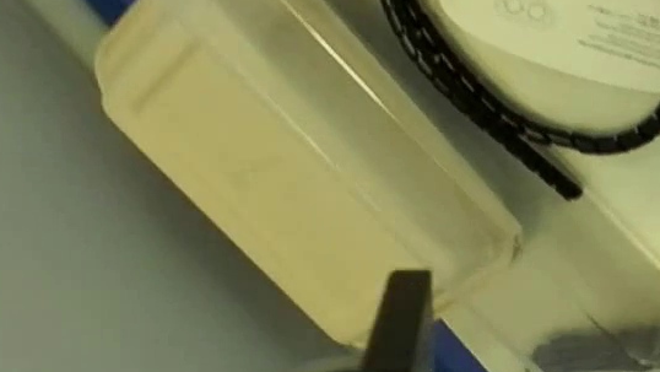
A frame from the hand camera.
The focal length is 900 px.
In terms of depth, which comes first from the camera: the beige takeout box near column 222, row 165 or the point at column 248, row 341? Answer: the beige takeout box near column 222, row 165
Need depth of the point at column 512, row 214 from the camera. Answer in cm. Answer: 53.0 cm
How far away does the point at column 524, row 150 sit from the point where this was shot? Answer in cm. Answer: 48.7 cm
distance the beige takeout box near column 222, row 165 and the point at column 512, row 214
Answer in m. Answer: 0.169 m
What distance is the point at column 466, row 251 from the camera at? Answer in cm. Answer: 46.3 cm
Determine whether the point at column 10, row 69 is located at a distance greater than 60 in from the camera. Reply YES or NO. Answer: NO
